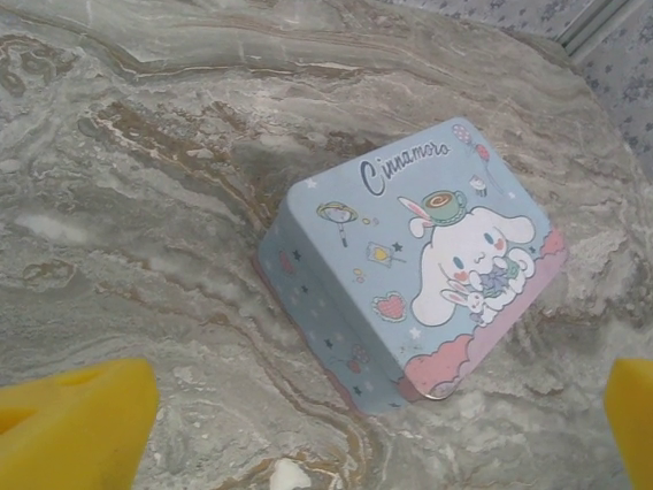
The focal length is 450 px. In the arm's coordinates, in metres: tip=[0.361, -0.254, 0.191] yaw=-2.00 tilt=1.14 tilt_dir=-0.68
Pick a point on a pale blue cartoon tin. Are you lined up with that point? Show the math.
Pale blue cartoon tin: at (407, 254)
Where the gripper would land if it went straight down: (212, 472)
Error right in the picture ≈ 0.067 m
Error up in the picture ≈ 0.100 m
Picture right, in the arm's axes = (cos(yaw), sin(yaw)) = (cos(-2.00), sin(-2.00)) = (-0.416, -0.909)
Picture up, in the arm's axes = (-sin(yaw), cos(yaw)) = (0.909, -0.416)
Move = error right × picture right + error up × picture up = 0.067 × (-0.416, -0.909) + 0.100 × (0.909, -0.416) = (0.063, -0.103) m
New position = tip + move = (0.361, -0.254) + (0.063, -0.103) = (0.424, -0.357) m
Distance to move = √(0.063² + (-0.103)²) = 0.121 m
Lined up (within 0.02 m)? 0.121 ≥ 0.02, so no
